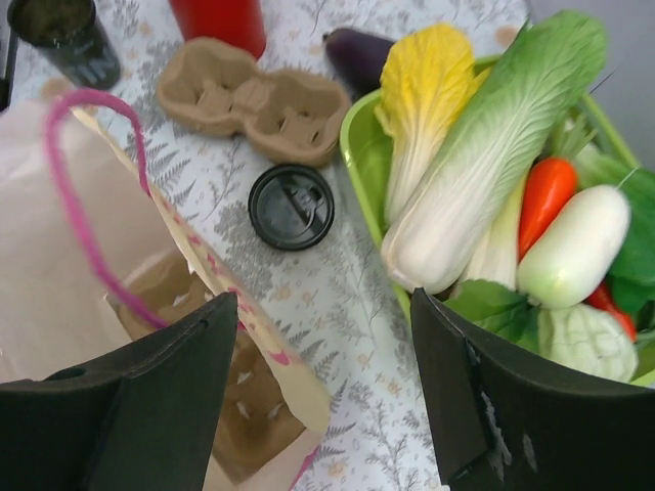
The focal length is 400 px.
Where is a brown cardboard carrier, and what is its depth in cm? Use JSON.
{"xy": [215, 91], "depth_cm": 49.1}
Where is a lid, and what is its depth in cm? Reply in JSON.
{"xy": [292, 199], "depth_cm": 43.9}
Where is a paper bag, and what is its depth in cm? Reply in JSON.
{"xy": [137, 246], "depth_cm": 36.0}
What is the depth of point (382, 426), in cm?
40.3
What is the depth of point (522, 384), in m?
0.067
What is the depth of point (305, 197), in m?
0.441
